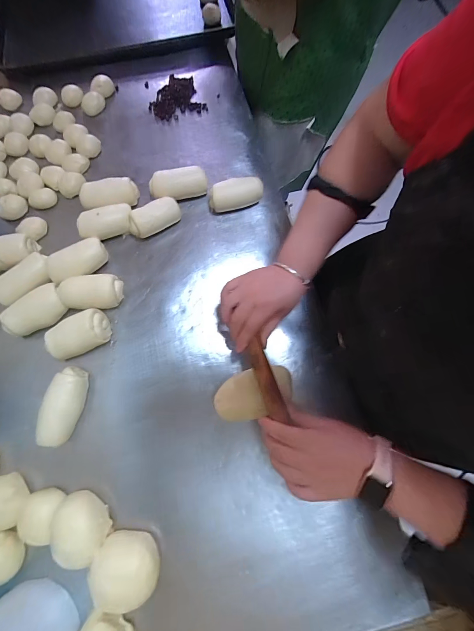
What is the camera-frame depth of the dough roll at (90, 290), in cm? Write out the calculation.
Edges: (56, 292), (123, 290)
Real size across the line of sight ≈ 10.9 cm
Size in the image = √((123 − 56)² + (292 − 290)²) = 67 px
Focal length ≈ 280 px
Distance from the camera = focal length × real size ÷ size in the image = 280 × 10.9 ÷ 67 = 45.6 cm
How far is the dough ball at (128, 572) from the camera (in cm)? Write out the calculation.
Edges: (123, 529), (123, 614)
Real size across the line of sight ≈ 10.4 cm
Size in the image = 614 − 529 = 85 px
Distance from the camera = focal length × real size ÷ size in the image = 280 × 10.4 ÷ 85 = 34.3 cm
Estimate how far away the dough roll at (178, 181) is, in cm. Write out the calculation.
Edges: (149, 188), (207, 180)
Real size across the line of sight ≈ 11.2 cm
Size in the image = √((207 − 149)² + (188 − 180)²) = 59 px
Distance from the camera = focal length × real size ÷ size in the image = 280 × 11.2 ÷ 59 = 53.2 cm
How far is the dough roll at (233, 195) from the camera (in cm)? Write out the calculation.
Edges: (209, 199), (263, 188)
Real size across the line of sight ≈ 10.3 cm
Size in the image = √((263 − 209)² + (199 − 188)²) = 55 px
Distance from the camera = focal length × real size ÷ size in the image = 280 × 10.3 ÷ 55 = 52.4 cm
